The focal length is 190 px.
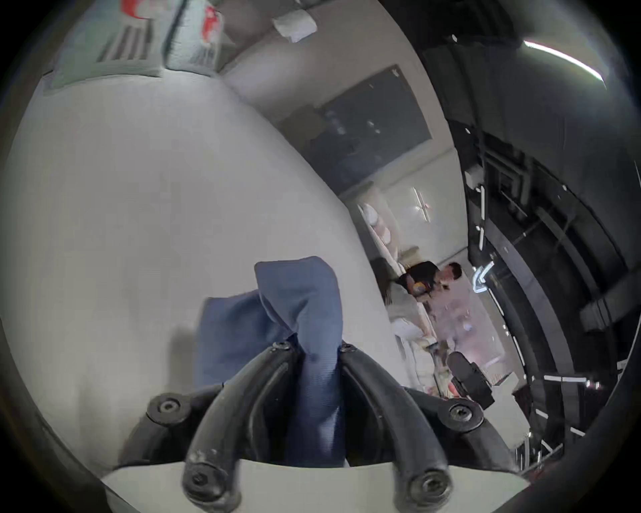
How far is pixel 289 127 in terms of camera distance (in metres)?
1.596

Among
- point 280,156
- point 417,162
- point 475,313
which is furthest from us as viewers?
point 475,313

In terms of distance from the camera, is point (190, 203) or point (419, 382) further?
point (419, 382)

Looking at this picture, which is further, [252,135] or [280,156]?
[280,156]

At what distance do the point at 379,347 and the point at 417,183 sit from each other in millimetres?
3512

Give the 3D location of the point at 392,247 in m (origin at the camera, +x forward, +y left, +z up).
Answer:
(3.625, -1.440, 0.168)

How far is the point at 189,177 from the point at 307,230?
399 millimetres

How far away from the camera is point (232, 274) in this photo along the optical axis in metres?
0.274

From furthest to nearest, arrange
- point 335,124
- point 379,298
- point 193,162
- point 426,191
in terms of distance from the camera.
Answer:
point 426,191 > point 335,124 > point 379,298 > point 193,162

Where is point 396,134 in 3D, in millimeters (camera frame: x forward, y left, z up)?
(2490, -1221, 1962)

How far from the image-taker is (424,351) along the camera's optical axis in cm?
357.2

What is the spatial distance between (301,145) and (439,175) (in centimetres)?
294.3

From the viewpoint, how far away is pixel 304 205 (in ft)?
2.380

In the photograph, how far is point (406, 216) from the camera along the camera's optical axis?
12.462ft

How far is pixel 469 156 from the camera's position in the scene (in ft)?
9.073

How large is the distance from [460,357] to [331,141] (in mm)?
2977

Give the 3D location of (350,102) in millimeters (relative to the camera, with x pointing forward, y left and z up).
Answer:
(2090, -419, 2187)

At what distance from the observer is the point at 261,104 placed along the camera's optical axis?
1925 mm

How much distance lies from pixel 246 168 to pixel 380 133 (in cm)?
284.8

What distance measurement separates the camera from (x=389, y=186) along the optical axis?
10.563ft

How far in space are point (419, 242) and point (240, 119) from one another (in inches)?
187.07

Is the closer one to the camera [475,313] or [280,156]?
[280,156]

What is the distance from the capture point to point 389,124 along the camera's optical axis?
2.373 metres
